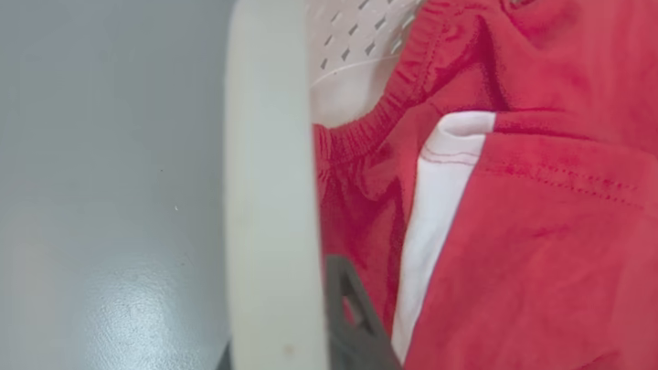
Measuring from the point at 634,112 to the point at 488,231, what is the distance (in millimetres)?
84

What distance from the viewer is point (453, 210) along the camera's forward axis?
146 mm

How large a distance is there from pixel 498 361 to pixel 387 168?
2.99 inches

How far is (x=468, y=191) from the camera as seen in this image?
5.72 inches

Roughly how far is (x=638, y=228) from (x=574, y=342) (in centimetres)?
4.2

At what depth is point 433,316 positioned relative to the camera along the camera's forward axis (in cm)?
14.9

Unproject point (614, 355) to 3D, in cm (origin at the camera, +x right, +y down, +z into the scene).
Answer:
(9.9, 5.9, 15.2)

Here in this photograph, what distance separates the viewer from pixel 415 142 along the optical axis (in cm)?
15.2

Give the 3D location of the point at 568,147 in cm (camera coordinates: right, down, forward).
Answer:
(7.5, -1.2, 14.1)

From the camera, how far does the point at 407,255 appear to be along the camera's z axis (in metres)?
0.150

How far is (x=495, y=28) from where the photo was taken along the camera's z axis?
0.150 metres

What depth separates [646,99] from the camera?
0.175 m

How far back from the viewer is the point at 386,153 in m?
0.164

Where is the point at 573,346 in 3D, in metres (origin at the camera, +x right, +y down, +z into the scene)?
(0.081, 0.054, 0.146)

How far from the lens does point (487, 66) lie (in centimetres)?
15.8

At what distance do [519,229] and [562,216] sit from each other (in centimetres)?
1.4
